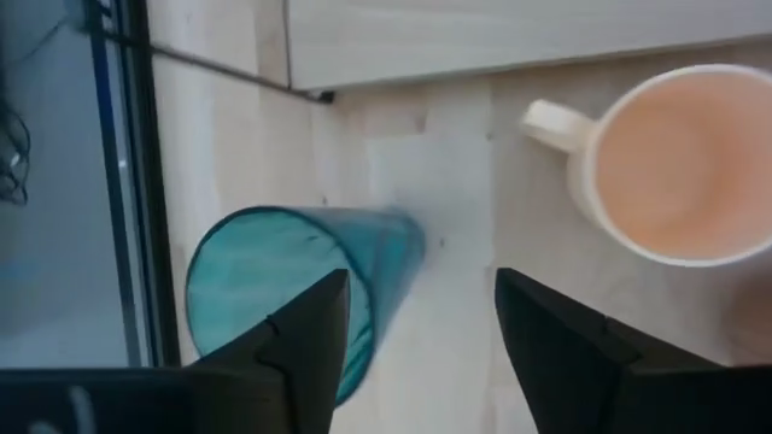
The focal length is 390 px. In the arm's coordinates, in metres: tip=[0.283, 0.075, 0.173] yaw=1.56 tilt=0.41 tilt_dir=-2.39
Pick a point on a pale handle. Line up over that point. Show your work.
Pale handle: pixel (553, 124)
Going straight down, the gripper lands at: (476, 233)
Offset right in the image ≈ 0.043 m
Offset up in the image ≈ 0.061 m
Image right, in the arm's axes = (cos(yaw), sin(yaw)) = (cos(1.56), sin(1.56)) = (0.011, 1.000)
Image up, in the arm's axes = (-sin(yaw), cos(yaw)) = (-1.000, 0.011)
Move = offset right * image right + offset up * image up = 0.043 * (0.011, 1.000) + 0.061 * (-1.000, 0.011) = (-0.061, 0.044) m
Goal = tip + move = (0.283, 0.075) + (-0.061, 0.044) = (0.222, 0.119) m
Length of the move = sqrt((-0.061)^2 + 0.044^2) = 0.075 m
Already lined up (within 0.02 m)? 0.075 >= 0.02, so no
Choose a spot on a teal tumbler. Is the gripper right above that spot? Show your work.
Teal tumbler: pixel (272, 247)
Going straight down, the gripper lands at: (476, 233)
Offset right in the image ≈ -0.073 m
Offset up in the image ≈ 0.005 m (as if seen from straight overhead; perspective puts the point's pixel below the landing spot)
Image right, in the arm's axes = (cos(yaw), sin(yaw)) = (cos(1.56), sin(1.56)) = (0.011, 1.000)
Image up, in the arm's axes = (-sin(yaw), cos(yaw)) = (-1.000, 0.011)
Move = offset right * image right + offset up * image up = -0.073 * (0.011, 1.000) + 0.005 * (-1.000, 0.011) = (-0.006, -0.073) m
Goal = tip + move = (0.283, 0.075) + (-0.006, -0.073) = (0.277, 0.002) m
Length of the move = sqrt((-0.006)^2 + (-0.073)^2) = 0.073 m
Lined up (within 0.02 m)? 0.073 >= 0.02, so no
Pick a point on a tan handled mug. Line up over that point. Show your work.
Tan handled mug: pixel (671, 158)
Going straight down, the gripper lands at: (476, 233)
Offset right in the image ≈ 0.110 m
Offset up in the image ≈ 0.047 m
Image right, in the arm's axes = (cos(yaw), sin(yaw)) = (cos(1.56), sin(1.56)) = (0.011, 1.000)
Image up, in the arm's axes = (-sin(yaw), cos(yaw)) = (-1.000, 0.011)
Move = offset right * image right + offset up * image up = 0.110 * (0.011, 1.000) + 0.047 * (-1.000, 0.011) = (-0.046, 0.111) m
Goal = tip + move = (0.283, 0.075) + (-0.046, 0.111) = (0.237, 0.186) m
Length of the move = sqrt((-0.046)^2 + 0.111^2) = 0.120 m
Already lined up (within 0.02 m)? 0.120 >= 0.02, so no
